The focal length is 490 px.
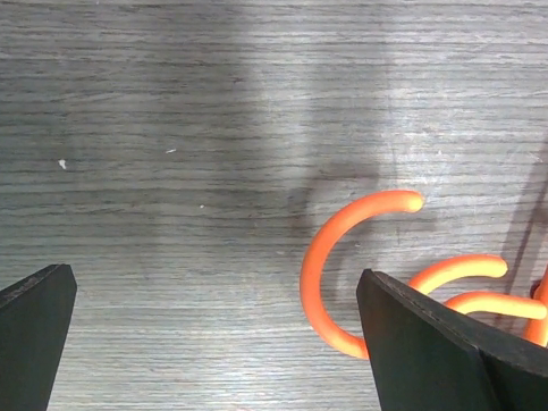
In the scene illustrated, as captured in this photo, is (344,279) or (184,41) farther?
(344,279)

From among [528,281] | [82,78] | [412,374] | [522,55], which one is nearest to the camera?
[412,374]

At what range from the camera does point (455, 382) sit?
9.0 centimetres

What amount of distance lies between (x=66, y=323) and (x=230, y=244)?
0.064m

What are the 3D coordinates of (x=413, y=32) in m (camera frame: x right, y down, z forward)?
(0.045, -0.056, 0.167)

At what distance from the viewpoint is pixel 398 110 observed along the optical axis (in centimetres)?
17.3

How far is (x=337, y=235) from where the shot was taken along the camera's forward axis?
0.542 feet

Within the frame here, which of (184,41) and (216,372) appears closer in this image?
(184,41)

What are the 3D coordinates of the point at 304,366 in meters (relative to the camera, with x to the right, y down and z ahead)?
(0.012, 0.064, 0.197)

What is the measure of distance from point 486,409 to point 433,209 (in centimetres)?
11.3

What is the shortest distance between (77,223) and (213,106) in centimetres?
6.3

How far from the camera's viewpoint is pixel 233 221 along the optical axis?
6.90 inches

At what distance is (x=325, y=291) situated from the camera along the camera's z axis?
189mm

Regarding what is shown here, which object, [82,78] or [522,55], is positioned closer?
[82,78]

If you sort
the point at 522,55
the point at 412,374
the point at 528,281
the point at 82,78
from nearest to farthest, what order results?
the point at 412,374 → the point at 82,78 → the point at 522,55 → the point at 528,281

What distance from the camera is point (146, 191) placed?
0.549 feet

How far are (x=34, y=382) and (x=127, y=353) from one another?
0.071 metres

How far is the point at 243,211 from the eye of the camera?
17.5 centimetres

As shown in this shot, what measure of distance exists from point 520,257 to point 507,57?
7.5cm

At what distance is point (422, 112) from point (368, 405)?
0.120 meters

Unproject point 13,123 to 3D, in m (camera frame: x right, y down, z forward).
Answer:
(-0.086, -0.027, 0.154)

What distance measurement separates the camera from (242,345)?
190mm

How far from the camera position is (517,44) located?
173mm
